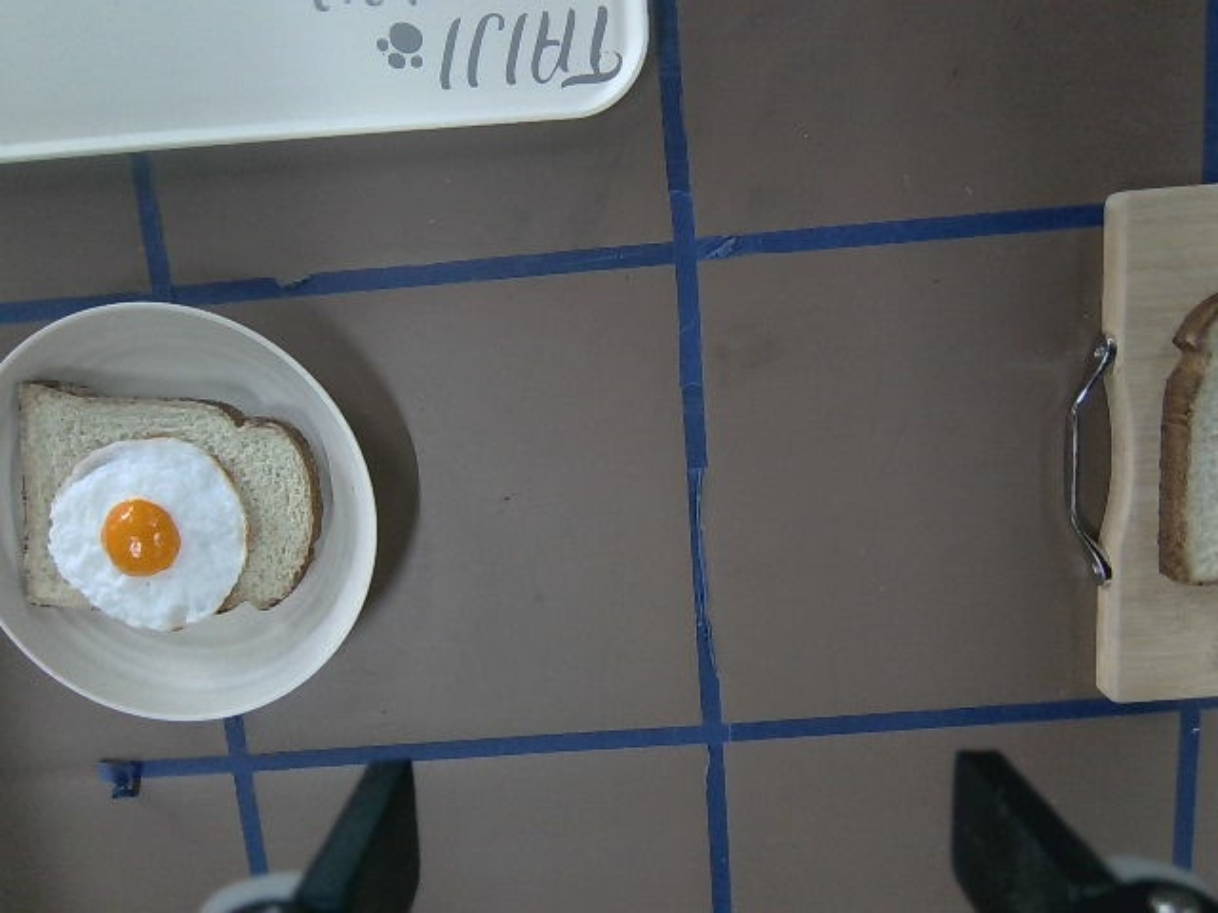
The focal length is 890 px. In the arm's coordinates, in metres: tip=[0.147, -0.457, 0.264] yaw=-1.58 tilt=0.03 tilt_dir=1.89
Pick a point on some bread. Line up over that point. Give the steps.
Bread: at (1190, 398)
Spot straight below the gripper: (655, 509)
Offset right in the image ≈ 0.233 m
Offset up in the image ≈ 0.049 m
Image right, in the arm's axes = (cos(yaw), sin(yaw)) = (cos(-1.58), sin(-1.58)) = (-0.009, -1.000)
Image up, in the arm's axes = (-sin(yaw), cos(yaw)) = (1.000, -0.009)
Move = offset right × image right + offset up × image up = 0.233 × (-0.009, -1.000) + 0.049 × (1.000, -0.009) = (0.047, -0.233) m
Target = tip + move = (0.147, -0.457) + (0.047, -0.233) = (0.194, -0.690) m
Length of the move = √(0.047² + (-0.233)²) = 0.238 m
Lined up to begin with (within 0.02 m)? 0.238 ≥ 0.02, so no
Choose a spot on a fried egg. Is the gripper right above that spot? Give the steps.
Fried egg: at (145, 514)
Spot straight below the gripper: (655, 509)
Offset right in the image ≈ -0.232 m
Offset up in the image ≈ 0.008 m
Image right, in the arm's axes = (cos(yaw), sin(yaw)) = (cos(-1.58), sin(-1.58)) = (-0.009, -1.000)
Image up, in the arm's axes = (-sin(yaw), cos(yaw)) = (1.000, -0.009)
Move = offset right × image right + offset up × image up = -0.232 × (-0.009, -1.000) + 0.008 × (1.000, -0.009) = (0.010, 0.232) m
Target = tip + move = (0.147, -0.457) + (0.010, 0.232) = (0.157, -0.225) m
Length of the move = √(0.010² + 0.232²) = 0.232 m
Lined up (within 0.02 m)? 0.232 ≥ 0.02, so no
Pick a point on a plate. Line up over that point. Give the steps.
Plate: at (221, 666)
Spot straight below the gripper: (655, 509)
Offset right in the image ≈ -0.215 m
Offset up in the image ≈ -0.074 m
Image right, in the arm's axes = (cos(yaw), sin(yaw)) = (cos(-1.58), sin(-1.58)) = (-0.009, -1.000)
Image up, in the arm's axes = (-sin(yaw), cos(yaw)) = (1.000, -0.009)
Move = offset right × image right + offset up × image up = -0.215 × (-0.009, -1.000) + (-0.074) × (1.000, -0.009) = (-0.072, 0.216) m
Target = tip + move = (0.147, -0.457) + (-0.072, 0.216) = (0.075, -0.241) m
Length of the move = √((-0.072)² + 0.216²) = 0.228 m
Lined up to begin with (within 0.02 m)? 0.228 ≥ 0.02, so no
